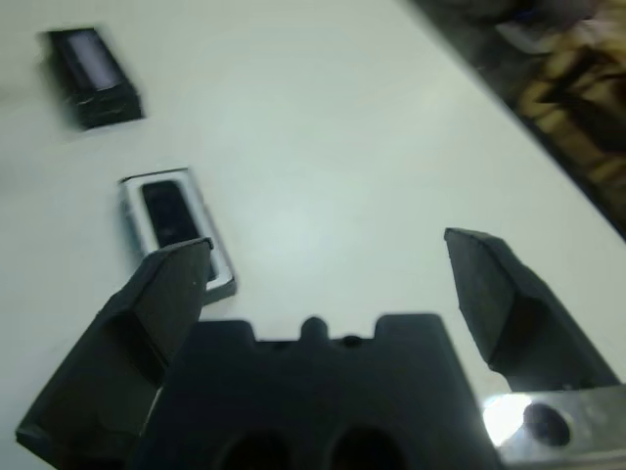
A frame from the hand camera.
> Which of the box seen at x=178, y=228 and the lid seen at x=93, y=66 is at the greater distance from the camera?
lid
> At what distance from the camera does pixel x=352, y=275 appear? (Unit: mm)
254
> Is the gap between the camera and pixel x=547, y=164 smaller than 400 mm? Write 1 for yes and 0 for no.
0
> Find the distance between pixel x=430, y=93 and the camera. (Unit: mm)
501
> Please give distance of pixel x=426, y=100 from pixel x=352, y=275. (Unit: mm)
382
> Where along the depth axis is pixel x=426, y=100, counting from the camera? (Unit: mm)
481
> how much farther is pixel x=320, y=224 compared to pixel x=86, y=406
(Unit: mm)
215
